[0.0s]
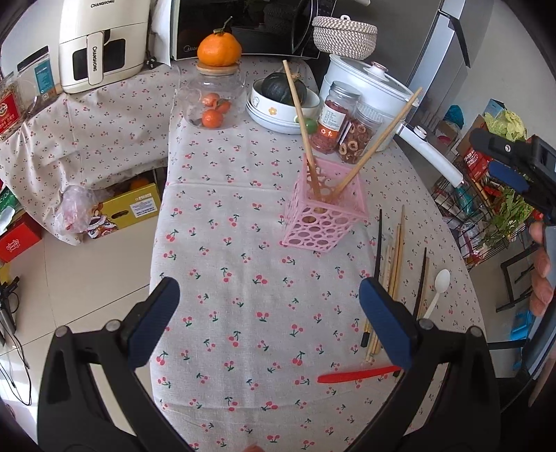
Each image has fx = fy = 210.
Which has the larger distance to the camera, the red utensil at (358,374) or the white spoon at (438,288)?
white spoon
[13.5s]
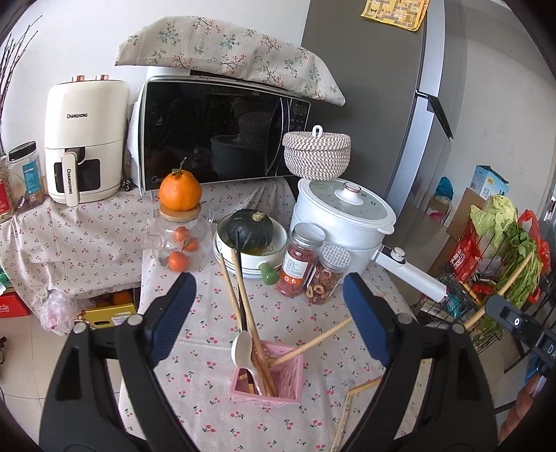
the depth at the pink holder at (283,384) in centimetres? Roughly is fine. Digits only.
22
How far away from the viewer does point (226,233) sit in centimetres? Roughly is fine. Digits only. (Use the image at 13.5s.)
43
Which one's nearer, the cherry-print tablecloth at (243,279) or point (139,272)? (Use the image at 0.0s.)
cherry-print tablecloth at (243,279)
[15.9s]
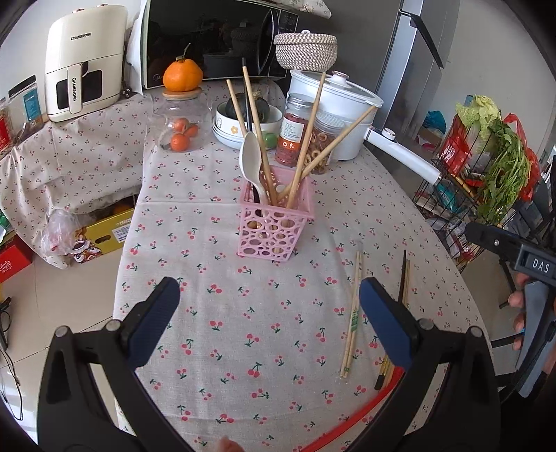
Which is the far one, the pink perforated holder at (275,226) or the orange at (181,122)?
orange
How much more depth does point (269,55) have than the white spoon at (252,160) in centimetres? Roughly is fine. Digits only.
28
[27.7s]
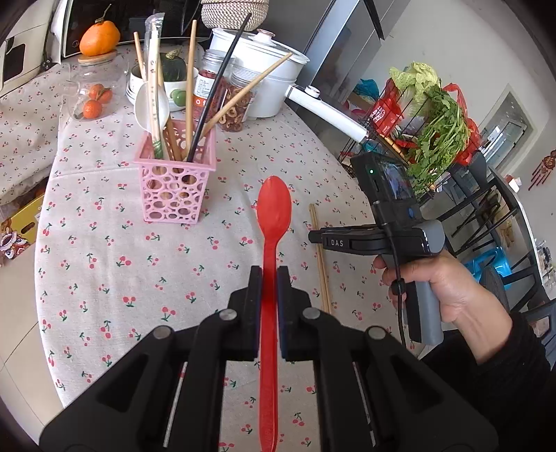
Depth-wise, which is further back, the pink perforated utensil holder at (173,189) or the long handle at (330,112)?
long handle
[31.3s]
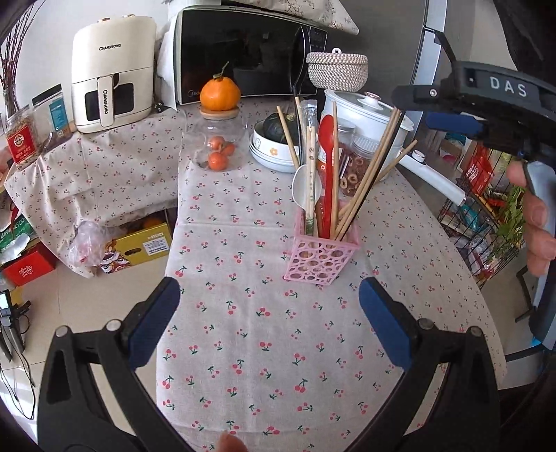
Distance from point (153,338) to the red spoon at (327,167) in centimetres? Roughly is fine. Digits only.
25
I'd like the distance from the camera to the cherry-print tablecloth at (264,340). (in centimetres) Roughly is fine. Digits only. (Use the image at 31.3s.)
22
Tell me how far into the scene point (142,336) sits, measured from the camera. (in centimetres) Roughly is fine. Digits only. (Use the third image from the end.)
6
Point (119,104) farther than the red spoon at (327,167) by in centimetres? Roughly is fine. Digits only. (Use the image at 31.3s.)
10
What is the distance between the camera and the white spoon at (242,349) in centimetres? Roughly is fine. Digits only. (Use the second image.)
19
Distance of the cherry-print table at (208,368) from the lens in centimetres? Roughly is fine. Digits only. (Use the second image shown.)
25
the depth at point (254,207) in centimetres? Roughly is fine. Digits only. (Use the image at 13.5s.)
68
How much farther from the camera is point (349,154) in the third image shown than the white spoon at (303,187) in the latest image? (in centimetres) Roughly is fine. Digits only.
24
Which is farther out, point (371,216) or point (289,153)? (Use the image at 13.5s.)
point (289,153)
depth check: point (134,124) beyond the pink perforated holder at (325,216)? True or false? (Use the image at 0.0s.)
true
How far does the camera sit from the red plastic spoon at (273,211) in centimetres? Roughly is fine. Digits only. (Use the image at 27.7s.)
14
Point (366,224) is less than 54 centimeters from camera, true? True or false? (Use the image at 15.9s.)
true
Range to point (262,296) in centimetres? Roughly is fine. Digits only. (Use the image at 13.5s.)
40
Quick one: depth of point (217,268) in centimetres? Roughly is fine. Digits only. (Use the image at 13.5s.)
44
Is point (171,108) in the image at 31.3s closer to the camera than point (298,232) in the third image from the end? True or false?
false
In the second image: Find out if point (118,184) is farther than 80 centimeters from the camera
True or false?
false
